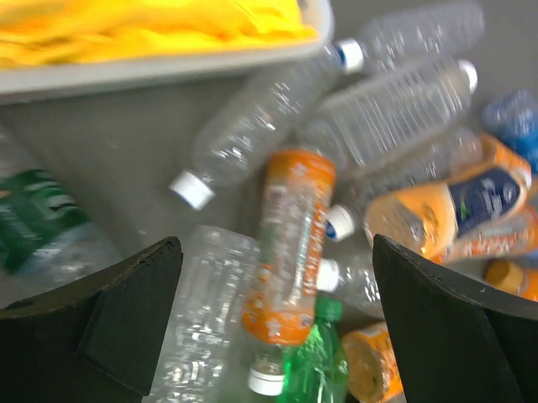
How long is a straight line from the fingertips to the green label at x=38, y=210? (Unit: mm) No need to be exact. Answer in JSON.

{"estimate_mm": 183}

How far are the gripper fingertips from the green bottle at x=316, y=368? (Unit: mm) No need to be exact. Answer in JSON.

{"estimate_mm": 192}

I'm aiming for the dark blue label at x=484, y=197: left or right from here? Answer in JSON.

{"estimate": "right"}

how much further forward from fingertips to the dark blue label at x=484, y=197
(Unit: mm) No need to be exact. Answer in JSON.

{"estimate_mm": 116}

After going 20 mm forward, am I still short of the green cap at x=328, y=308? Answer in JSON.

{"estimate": true}

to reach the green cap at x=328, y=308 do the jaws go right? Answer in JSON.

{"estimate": true}

